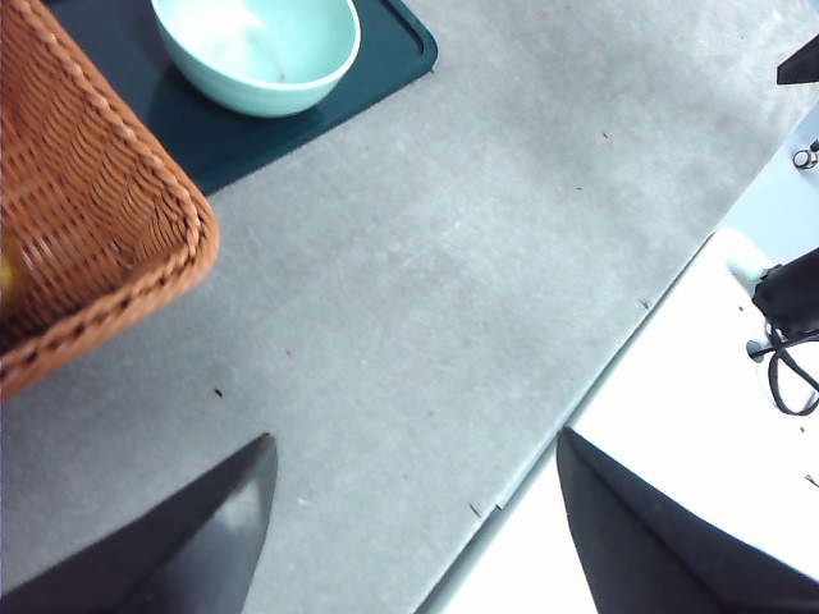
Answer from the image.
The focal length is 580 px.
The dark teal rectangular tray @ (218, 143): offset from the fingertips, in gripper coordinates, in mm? Using the gripper's own axes, the move from the fingertips to the dark teal rectangular tray @ (218, 143) is 125 millimetres to the left, 40 millimetres up and 268 millimetres forward.
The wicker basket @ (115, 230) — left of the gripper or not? Yes
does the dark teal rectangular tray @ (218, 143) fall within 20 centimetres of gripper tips No
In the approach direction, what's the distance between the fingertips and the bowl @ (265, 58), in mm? 329 millimetres in the pointing direction.
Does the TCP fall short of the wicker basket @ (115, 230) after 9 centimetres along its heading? Yes
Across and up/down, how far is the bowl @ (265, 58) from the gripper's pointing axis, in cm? The in-plane displacement from the gripper axis to the bowl @ (265, 58) amounts to 11 centimetres to the left and 9 centimetres up.
